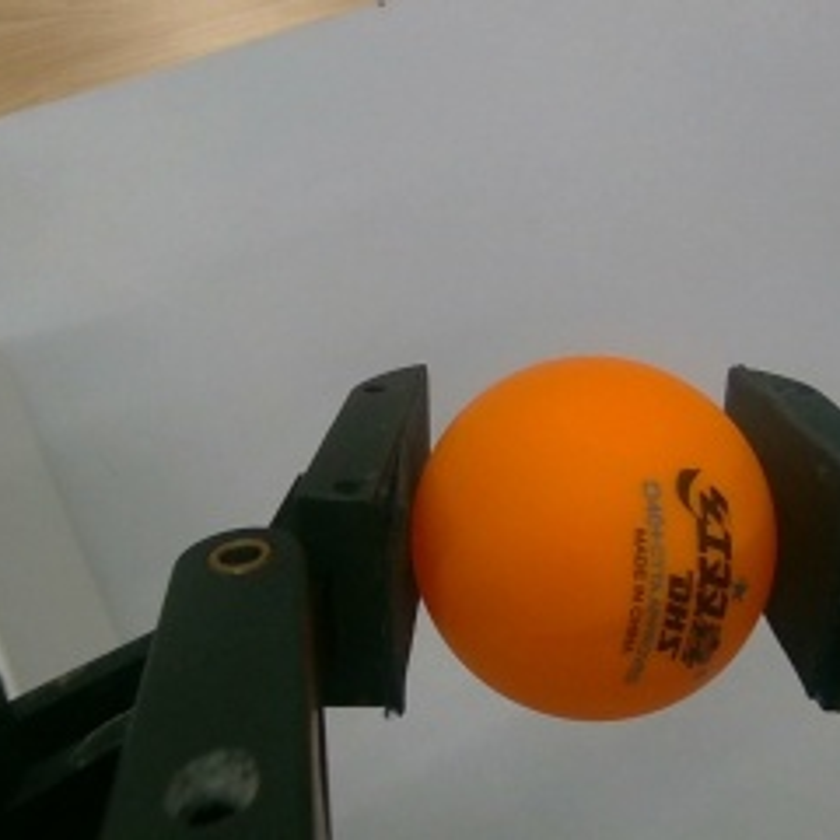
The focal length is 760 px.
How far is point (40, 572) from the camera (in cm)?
15.7
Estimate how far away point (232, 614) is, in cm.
6.5
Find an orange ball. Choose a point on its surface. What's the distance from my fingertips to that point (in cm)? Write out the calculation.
Where the fingertips would meet: at (568, 434), depth ~ 11.2 cm
Orange ball: at (596, 505), depth ~ 8.0 cm
Forward = object depth - fingertip depth = 8.0 - 11.2 = -3.2 cm
Right of the fingertips ~ 0.0 cm
Down from the fingertips ~ 0.7 cm
Distance = sqrt(forward**2 + right**2 + down**2) = sqrt((-3.2)**2 + 0.0**2 + 0.7**2) = 3.3 cm
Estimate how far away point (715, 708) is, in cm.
21.6
